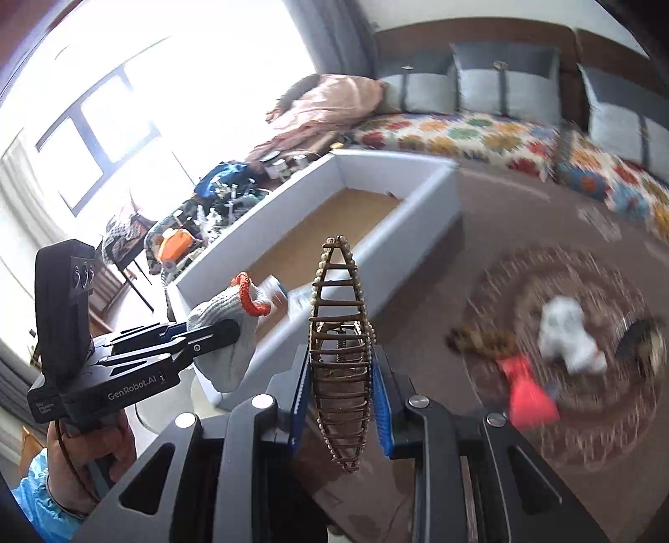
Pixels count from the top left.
pixel column 515, row 153 depth ... 62 centimeters
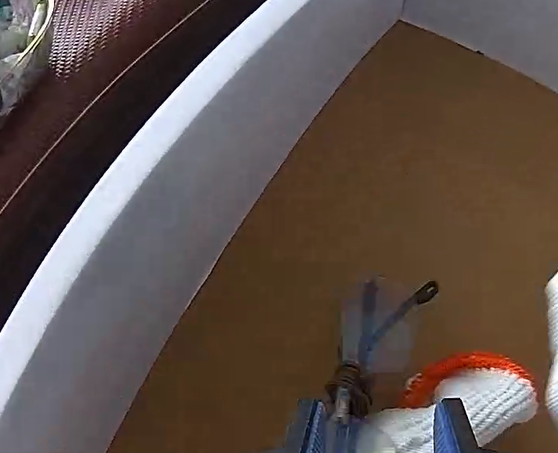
pixel column 12, row 149 depth ... 37 centimeters
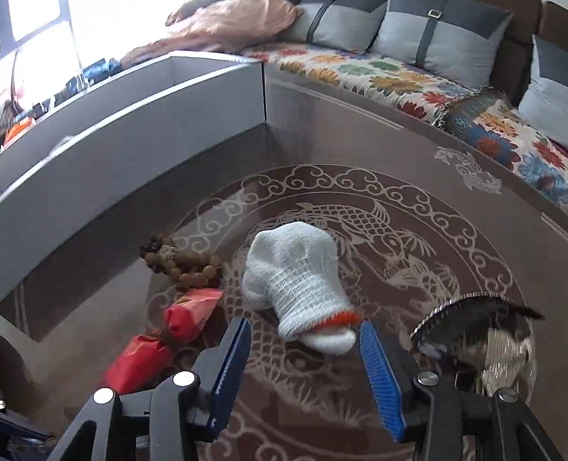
pixel column 385, row 232 depth ... 26 centimeters
